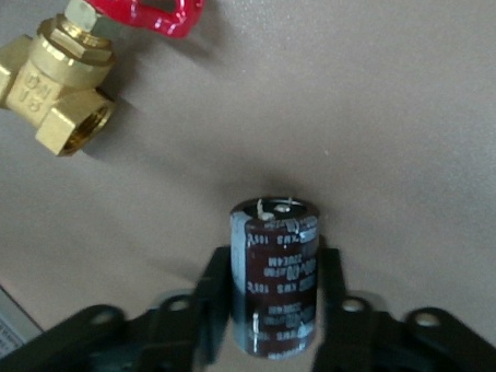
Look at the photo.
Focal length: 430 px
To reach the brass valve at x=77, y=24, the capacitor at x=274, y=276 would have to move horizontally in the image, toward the left.
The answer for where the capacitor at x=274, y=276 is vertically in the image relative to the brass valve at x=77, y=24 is down.
